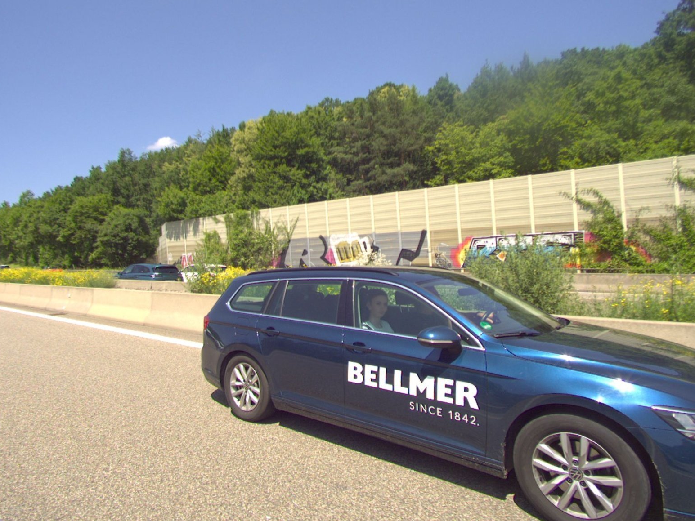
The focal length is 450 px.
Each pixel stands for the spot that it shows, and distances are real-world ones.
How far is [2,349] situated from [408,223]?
78.7 feet

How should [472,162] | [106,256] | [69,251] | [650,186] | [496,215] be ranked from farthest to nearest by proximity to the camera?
[69,251]
[106,256]
[472,162]
[496,215]
[650,186]

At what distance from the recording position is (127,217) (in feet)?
187

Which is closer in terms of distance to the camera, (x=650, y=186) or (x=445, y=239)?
(x=650, y=186)

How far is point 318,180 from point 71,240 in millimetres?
50837

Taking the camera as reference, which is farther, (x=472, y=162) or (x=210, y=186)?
(x=210, y=186)

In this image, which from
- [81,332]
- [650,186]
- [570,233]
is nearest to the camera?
[81,332]

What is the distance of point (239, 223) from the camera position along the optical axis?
129 feet

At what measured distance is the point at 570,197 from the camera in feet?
77.2

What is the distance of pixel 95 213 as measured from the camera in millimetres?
68669

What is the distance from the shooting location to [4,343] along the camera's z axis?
8.35m

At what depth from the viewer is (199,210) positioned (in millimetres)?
43802

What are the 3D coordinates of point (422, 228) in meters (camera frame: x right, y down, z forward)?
(4.62, -1.94, 28.55)

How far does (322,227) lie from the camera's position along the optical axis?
109 ft

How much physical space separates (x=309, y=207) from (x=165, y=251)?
23.4 m

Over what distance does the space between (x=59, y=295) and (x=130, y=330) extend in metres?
6.74

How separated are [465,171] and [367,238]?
13.6 meters

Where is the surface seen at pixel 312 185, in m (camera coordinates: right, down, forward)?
(-3.23, -6.62, 40.63)

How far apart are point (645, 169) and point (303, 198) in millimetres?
24045

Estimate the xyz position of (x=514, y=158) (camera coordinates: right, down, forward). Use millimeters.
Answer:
(12727, -7651, 35639)

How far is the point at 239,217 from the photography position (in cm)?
3904

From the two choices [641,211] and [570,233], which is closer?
[641,211]

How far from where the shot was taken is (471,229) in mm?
26591
